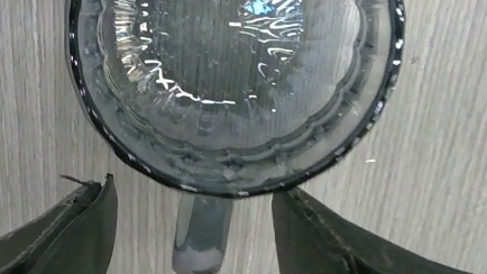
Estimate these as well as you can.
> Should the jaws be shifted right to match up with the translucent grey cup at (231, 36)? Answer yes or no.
yes
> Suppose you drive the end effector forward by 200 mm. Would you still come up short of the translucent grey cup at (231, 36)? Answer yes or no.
no
